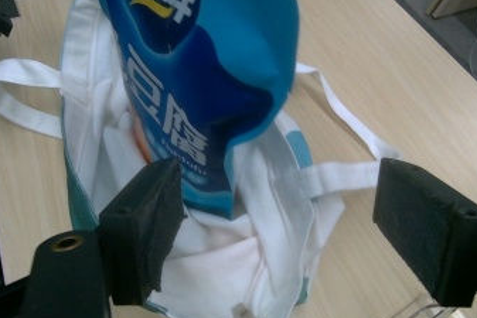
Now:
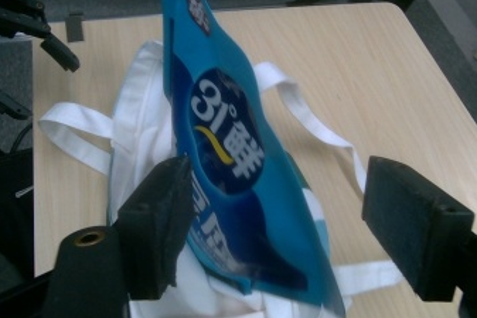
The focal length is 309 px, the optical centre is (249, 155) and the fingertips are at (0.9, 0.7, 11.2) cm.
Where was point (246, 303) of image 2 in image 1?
[234, 228]
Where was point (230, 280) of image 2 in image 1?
[213, 209]
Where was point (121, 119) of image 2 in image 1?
[69, 73]
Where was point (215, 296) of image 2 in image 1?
[202, 229]
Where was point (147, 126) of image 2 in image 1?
[100, 79]
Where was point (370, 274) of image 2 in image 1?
[357, 174]
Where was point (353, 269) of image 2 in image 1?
[338, 166]
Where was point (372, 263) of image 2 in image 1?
[358, 164]
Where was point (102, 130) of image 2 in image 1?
[48, 81]
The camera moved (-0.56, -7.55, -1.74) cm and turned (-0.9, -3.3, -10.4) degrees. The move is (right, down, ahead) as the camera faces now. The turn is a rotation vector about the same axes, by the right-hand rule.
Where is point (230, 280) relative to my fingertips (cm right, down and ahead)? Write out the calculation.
Same point in image 1: (213, 209)
Lens distortion: small
Corrected for the turn = (213, 209) rotated by (0.9, 3.3, 10.4) degrees = (222, 198)
Parallax in y = 198 - 280 = -82 px
Pixels from centre = 198 - 155 = 43 px
Depth = (focal length * move down - pixels from centre * move ahead) / parallax = (309 * (-7.55) - 43 * (-1.74)) / (-82) = (-2332.95 - (-74.82)) / (-82) = -2258.13 / (-82) = 27.5 cm
Right of the camera ~ -1.8 cm
Down from the camera ~ 11.3 cm
Offset = (right, down, depth) - fingertips = (-1.8, 11.3, 27.5) - (0.9, 0.7, 11.2) = (-2.7, 10.6, 16.3) cm
Between the fingers? no
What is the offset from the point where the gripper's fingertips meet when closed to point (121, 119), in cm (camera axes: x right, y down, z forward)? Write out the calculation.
Same point in image 1: (69, 73)
Lens distortion: small
Corrected for the turn = (69, 73) rotated by (0.9, 3.3, 10.4) degrees = (109, 41)
Parallax in y = 41 - 119 = -78 px
Pixels from centre = 41 - 155 = -114 px
Depth = (focal length * move down - pixels from centre * move ahead) / parallax = (309 * (-7.55) - (-114) * (-1.74)) / (-78) = (-2332.95 - 198.36) / (-78) = -2531.31 / (-78) = 32.5 cm
Right of the camera ~ -13.6 cm
Down from the camera ~ -3.8 cm
Offset = (right, down, depth) - fingertips = (-13.6, -3.8, 32.5) - (0.9, 0.7, 11.2) = (-14.5, -4.5, 21.3) cm
Between the fingers? no
